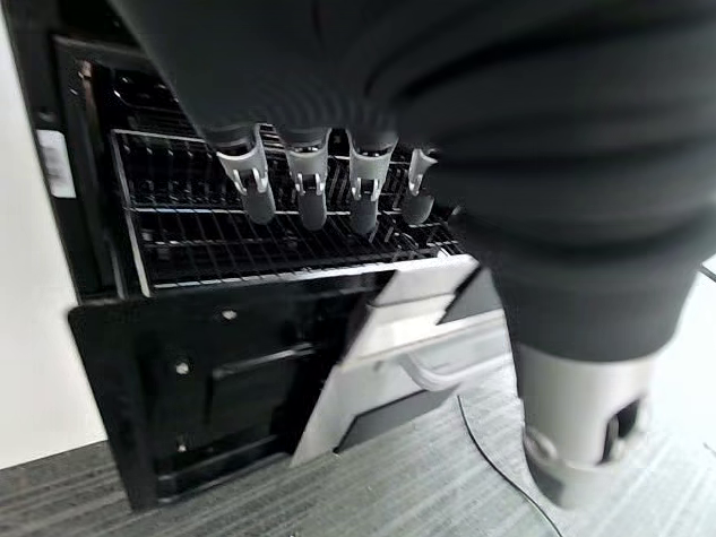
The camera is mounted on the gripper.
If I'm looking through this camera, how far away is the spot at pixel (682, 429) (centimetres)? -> 112.2 cm.
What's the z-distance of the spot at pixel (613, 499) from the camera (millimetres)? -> 855 mm.
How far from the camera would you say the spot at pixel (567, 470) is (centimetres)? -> 7.8 cm.
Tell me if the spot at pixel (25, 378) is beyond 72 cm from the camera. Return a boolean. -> False
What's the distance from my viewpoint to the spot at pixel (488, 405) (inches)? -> 37.0 in.
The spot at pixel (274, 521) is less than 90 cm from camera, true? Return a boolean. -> True
